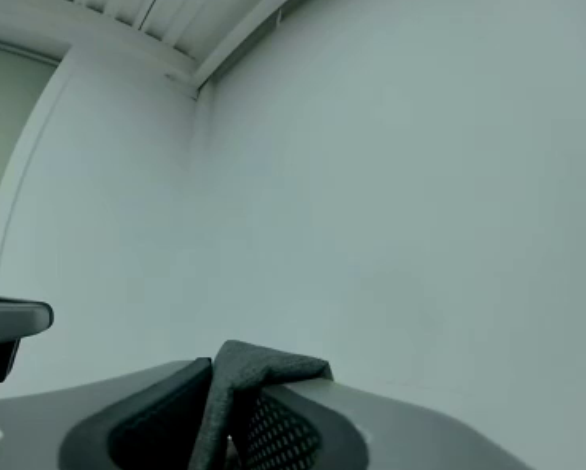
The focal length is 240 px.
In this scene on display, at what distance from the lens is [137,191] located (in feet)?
3.675

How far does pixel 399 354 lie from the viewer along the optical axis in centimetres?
52.4

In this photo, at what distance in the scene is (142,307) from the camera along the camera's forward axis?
1042mm

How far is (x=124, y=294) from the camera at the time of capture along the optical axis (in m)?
0.986

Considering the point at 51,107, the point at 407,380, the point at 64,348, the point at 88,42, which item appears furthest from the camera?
the point at 88,42

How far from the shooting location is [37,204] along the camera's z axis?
2.338ft

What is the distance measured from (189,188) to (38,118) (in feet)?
3.126

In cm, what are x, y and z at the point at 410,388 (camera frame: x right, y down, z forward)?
(28.0, 32.9, 48.2)

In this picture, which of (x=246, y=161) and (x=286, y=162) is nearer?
(x=286, y=162)

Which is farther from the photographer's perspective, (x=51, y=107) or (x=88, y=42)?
(x=88, y=42)

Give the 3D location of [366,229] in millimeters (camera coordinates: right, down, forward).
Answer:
(198, -16, 668)

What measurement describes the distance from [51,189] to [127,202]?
0.406m

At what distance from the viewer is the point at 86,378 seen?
2.464 feet

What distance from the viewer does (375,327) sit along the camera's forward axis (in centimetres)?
57.8

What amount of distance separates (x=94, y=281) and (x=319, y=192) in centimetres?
109.4

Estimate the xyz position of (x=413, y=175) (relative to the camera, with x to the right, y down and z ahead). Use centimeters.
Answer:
(31.5, -15.2, 62.1)

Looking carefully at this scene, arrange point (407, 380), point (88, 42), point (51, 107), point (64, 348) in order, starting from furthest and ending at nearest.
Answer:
point (88, 42) > point (51, 107) > point (64, 348) > point (407, 380)

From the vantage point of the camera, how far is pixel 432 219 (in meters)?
0.568

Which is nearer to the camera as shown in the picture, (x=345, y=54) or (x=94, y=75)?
(x=345, y=54)

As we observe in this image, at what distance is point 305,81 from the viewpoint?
96.4 centimetres

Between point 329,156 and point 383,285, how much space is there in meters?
0.440

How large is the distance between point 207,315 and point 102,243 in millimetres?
653

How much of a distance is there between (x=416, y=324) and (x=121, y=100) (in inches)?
68.36
